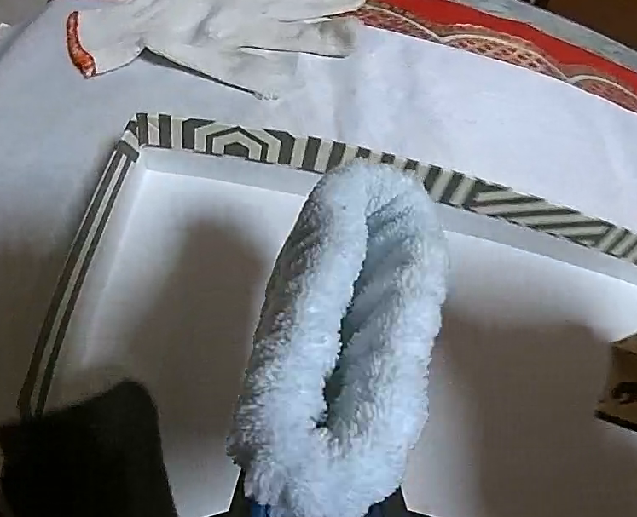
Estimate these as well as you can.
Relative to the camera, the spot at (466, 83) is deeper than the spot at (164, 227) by 10 centimetres.
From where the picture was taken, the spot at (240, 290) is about 20 centimetres away.
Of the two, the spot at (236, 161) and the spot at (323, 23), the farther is the spot at (323, 23).
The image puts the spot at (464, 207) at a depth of 23 centimetres.
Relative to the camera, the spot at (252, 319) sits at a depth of 20 centimetres.
